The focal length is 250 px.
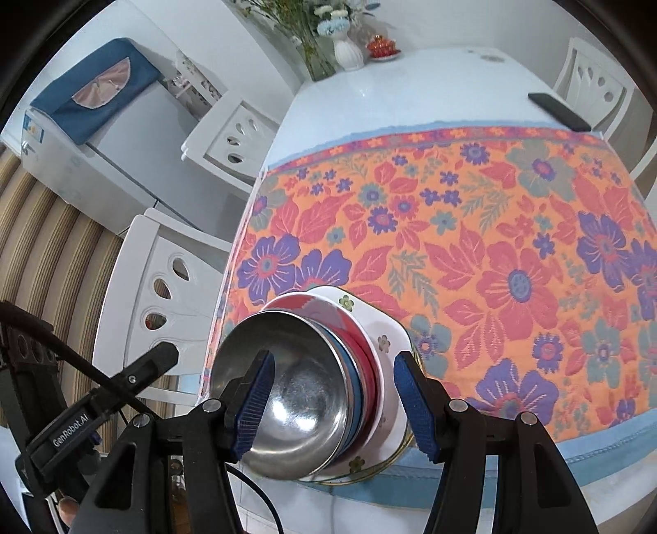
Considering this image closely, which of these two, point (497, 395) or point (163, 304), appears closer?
point (497, 395)

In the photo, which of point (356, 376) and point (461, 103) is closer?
point (356, 376)

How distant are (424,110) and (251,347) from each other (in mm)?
523

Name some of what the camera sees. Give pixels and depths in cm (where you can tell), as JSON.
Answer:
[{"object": "gold-rimmed plate", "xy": [370, 475], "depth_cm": 17.7}, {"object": "black phone", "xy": [559, 111]}, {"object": "orange flowered cloth", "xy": [452, 230], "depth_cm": 27.5}, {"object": "steel bowl", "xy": [296, 394]}, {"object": "white square flowered plate", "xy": [382, 325], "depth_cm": 22.6}]

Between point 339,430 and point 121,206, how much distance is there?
1.155m

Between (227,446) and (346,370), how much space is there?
0.088 m

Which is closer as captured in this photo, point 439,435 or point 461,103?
point 439,435

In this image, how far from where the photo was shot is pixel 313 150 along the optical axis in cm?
46.0

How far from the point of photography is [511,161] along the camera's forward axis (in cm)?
27.0

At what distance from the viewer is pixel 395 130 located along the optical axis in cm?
38.9

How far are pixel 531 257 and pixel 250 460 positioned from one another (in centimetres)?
33.5

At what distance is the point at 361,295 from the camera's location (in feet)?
0.965

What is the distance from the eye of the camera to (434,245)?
0.280m

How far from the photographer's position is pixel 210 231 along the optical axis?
1.079 meters

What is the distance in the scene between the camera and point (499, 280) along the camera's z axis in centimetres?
23.1

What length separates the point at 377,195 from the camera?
34.1cm

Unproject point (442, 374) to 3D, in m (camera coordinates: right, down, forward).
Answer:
(0.111, 0.083, 0.224)

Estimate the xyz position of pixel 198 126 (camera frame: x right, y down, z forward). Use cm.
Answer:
(-33.2, -41.3, 47.1)
